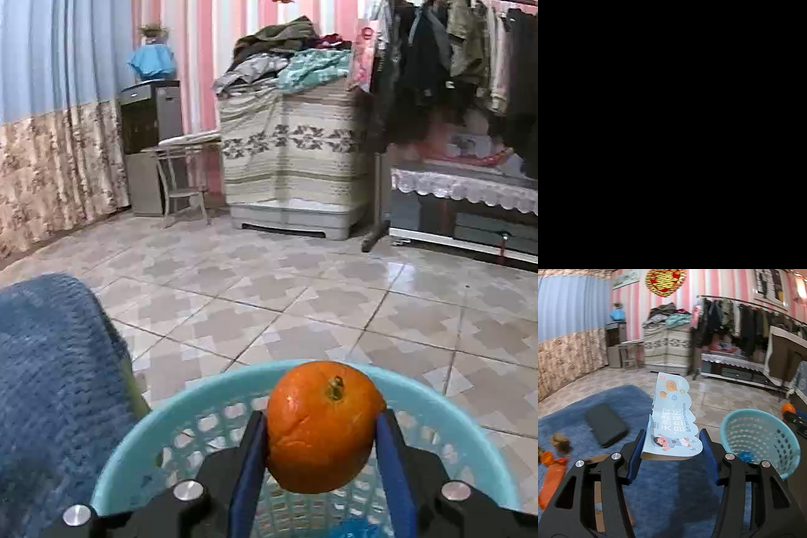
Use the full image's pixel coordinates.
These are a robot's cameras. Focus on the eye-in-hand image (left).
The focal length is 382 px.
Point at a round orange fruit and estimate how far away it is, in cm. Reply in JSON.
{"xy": [322, 434], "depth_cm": 10.6}
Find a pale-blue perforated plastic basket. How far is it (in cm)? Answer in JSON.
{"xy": [122, 471], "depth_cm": 19.9}
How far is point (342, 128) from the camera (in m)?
1.65
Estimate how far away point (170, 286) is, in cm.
153.7
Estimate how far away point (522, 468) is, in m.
0.74
